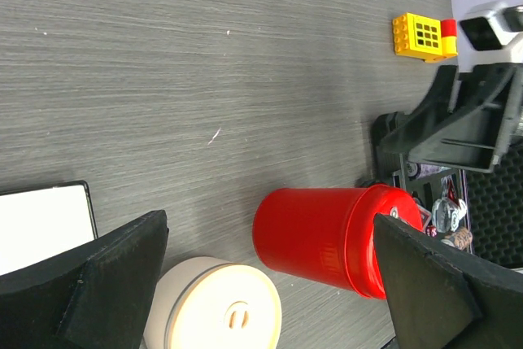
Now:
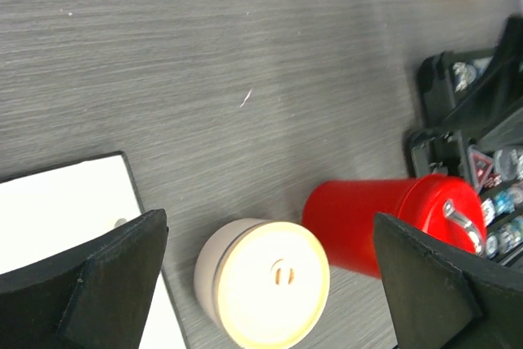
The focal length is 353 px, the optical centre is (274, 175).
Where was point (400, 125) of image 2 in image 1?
[353, 174]
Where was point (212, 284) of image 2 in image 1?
[165, 331]
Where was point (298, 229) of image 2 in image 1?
[254, 271]
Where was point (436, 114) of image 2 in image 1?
[385, 164]
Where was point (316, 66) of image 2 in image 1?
[283, 111]
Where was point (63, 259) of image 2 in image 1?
on the gripper
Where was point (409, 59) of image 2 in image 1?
[366, 114]
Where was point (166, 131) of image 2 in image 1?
[131, 162]
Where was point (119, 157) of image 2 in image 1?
[81, 187]
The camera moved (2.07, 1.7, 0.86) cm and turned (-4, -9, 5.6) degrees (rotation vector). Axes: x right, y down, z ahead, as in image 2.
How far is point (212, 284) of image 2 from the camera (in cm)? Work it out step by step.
Same point in image 1: (165, 331)
Lens distortion: small
Without the rotation = (165, 331) rotated by (4, 9, -5.6) degrees = (239, 305)
Shift in x = 239 − 212 = 27 px
Pixels from centre = 239 − 274 = -35 px
Depth = (focal length × move right − pixels from centre × move ahead) / shift = (353 × 2.07 − (-35) × 0.86) / 27 = (730.71 − (-30.1)) / 27 = 760.81 / 27 = 28.2 cm
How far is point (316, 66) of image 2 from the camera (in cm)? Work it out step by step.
Same point in image 1: (283, 111)
Lens distortion: small
Without the rotation = (283, 111) rotated by (4, 9, -5.6) degrees = (332, 81)
Shift in x = 332 − 316 = 16 px
Pixels from centre = 332 − 274 = 58 px
Depth = (focal length × move right − pixels from centre × move ahead) / shift = (353 × 2.07 − 58 × 0.86) / 16 = (730.71 − 49.88) / 16 = 680.83 / 16 = 42.6 cm
